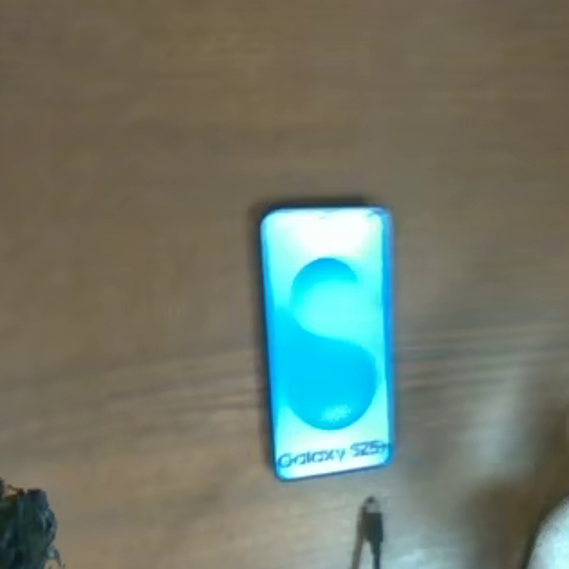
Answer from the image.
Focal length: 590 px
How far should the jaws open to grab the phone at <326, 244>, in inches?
Roughly 3.0 inches.
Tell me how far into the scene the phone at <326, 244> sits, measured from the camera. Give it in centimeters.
Roughly 33.7 centimeters.
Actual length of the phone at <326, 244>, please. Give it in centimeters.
Roughly 15.6 centimeters.
